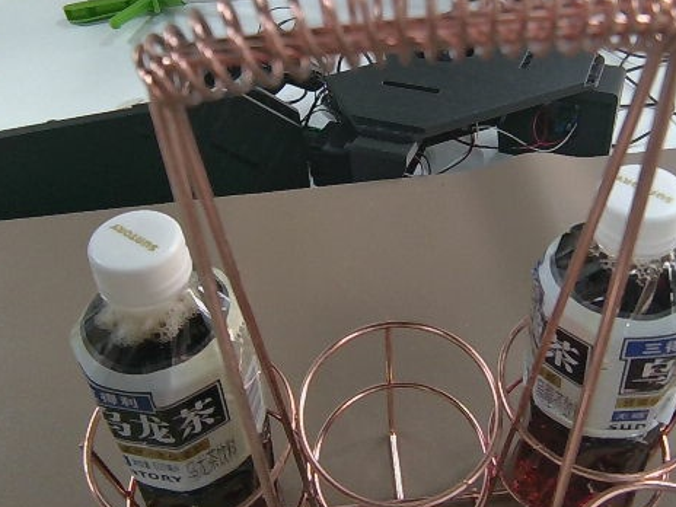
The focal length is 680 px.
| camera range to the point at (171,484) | 27.1 centimetres |
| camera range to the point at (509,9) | 10.8 centimetres |
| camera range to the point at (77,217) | 54.3 centimetres |
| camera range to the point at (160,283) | 22.3 centimetres |
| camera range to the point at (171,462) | 25.9 centimetres |
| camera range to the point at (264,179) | 61.9 centimetres |
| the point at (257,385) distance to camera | 27.7 centimetres |
